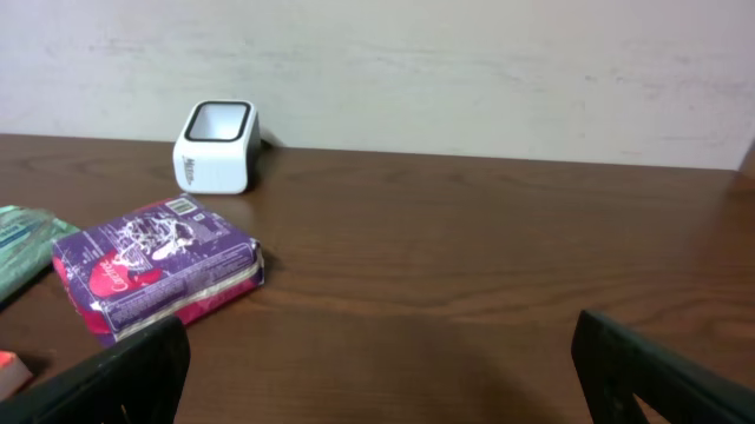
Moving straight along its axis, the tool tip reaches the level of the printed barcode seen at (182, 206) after 25 cm.
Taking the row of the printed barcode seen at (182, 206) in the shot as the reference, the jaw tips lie below it.
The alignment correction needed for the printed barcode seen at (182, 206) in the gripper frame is 18 cm to the left and 7 cm down.
